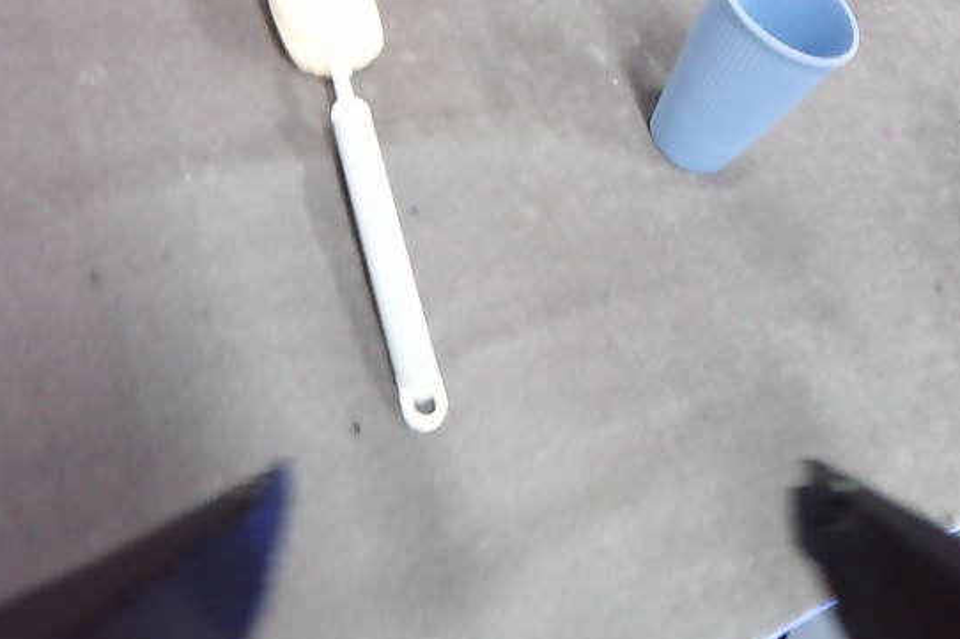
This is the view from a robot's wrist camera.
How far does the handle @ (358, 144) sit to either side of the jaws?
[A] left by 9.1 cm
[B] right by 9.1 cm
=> A
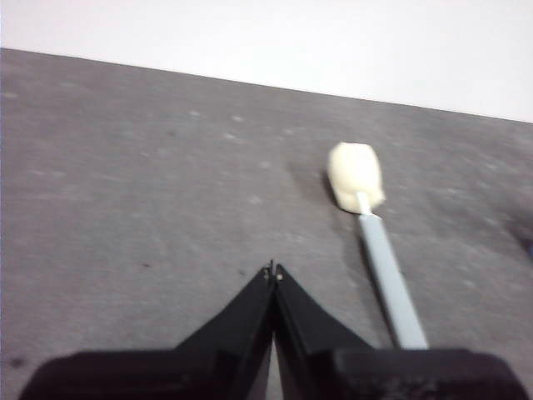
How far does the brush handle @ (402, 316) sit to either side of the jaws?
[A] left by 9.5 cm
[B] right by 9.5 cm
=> B
